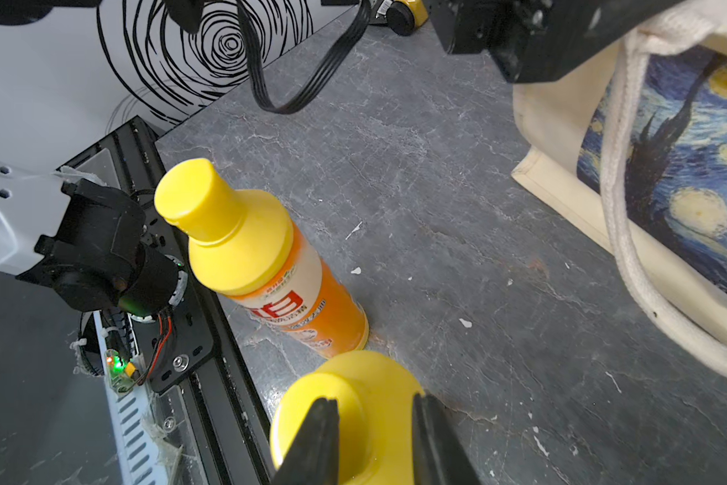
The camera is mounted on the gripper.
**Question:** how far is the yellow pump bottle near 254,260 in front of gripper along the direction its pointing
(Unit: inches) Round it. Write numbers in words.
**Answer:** three inches

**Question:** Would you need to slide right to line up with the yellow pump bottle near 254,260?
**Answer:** nope

